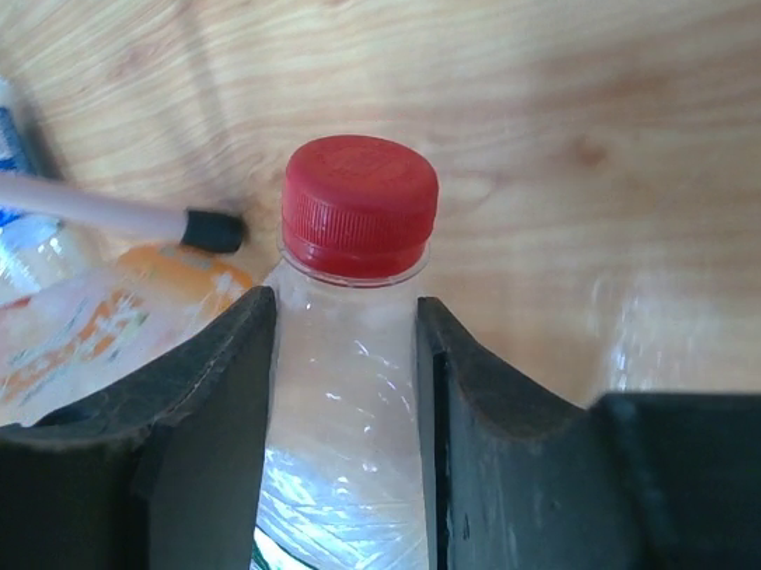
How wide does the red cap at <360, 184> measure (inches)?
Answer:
Around 1.2 inches across.
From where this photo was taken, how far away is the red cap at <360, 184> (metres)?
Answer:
About 0.114 metres from the camera.
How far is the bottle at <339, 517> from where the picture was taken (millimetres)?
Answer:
The bottle at <339, 517> sits about 145 millimetres away.
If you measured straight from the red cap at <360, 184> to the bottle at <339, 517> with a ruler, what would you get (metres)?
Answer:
That's roughly 0.084 metres.
